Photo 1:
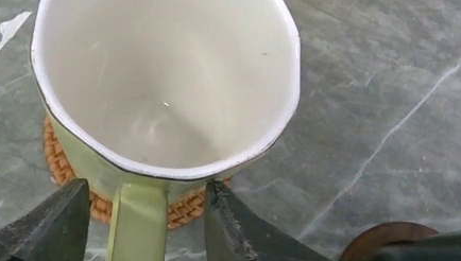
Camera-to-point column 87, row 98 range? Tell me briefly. That's 17.3 cm.
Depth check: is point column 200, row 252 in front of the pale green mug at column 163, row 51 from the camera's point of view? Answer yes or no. No.
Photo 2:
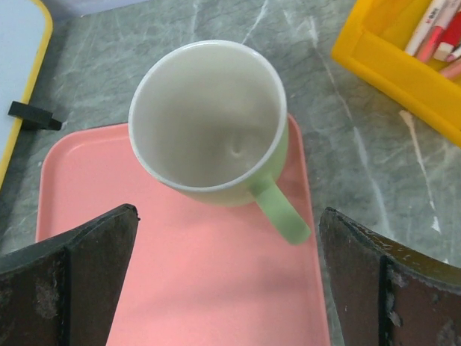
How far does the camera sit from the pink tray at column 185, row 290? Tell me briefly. Somewhere near 24.0 cm.
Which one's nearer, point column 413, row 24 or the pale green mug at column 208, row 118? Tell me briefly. It looks like the pale green mug at column 208, row 118 is nearer.
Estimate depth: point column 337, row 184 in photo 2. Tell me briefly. 24.0 cm or so.
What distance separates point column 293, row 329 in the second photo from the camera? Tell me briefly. 21.9 cm, roughly.
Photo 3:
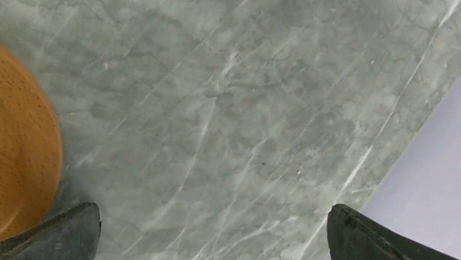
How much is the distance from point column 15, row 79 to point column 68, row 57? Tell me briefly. About 1.7 cm.
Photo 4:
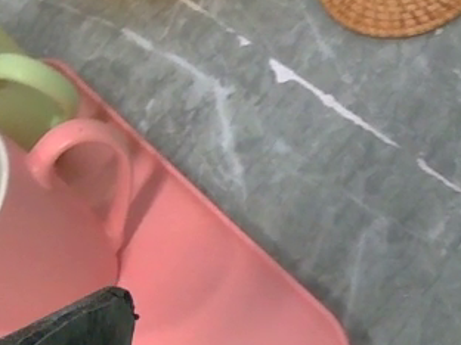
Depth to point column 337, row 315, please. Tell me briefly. About 29.8 cm.
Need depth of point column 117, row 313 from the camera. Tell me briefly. Maybe 14.3 cm.
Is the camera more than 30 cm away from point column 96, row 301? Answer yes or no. No.
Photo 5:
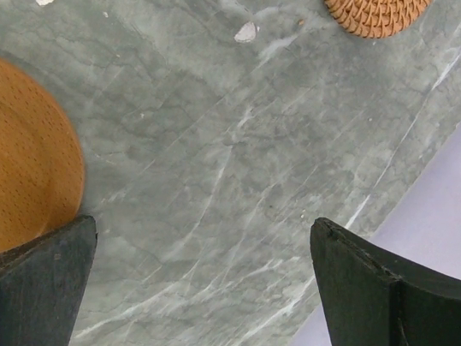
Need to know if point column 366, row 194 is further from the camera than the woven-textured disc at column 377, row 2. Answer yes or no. Yes.
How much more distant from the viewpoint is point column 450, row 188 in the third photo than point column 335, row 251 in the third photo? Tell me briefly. It's 16.3 cm deeper.
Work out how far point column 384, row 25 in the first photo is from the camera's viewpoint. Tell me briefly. 31.1 cm or so.
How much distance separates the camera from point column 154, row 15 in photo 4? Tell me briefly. The depth is 43.7 cm.
